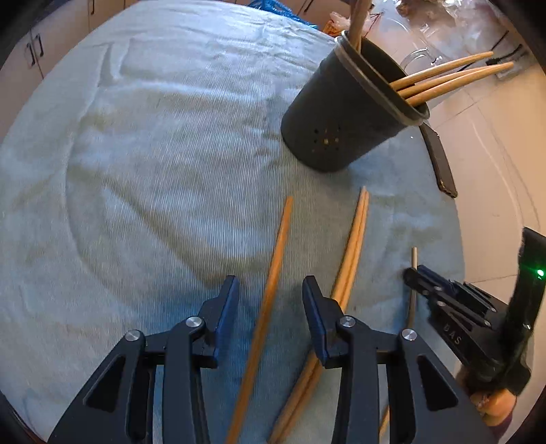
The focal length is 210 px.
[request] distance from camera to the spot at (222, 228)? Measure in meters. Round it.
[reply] About 0.13 meters.
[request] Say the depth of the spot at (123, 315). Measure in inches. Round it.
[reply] Roughly 4 inches.
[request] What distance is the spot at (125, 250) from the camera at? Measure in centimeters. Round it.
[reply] That's 11 centimeters.
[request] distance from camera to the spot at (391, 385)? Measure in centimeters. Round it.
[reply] 6 centimeters, roughly.
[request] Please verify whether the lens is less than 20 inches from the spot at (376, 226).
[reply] Yep
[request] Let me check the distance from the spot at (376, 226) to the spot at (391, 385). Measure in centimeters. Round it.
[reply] Approximately 15 centimeters.
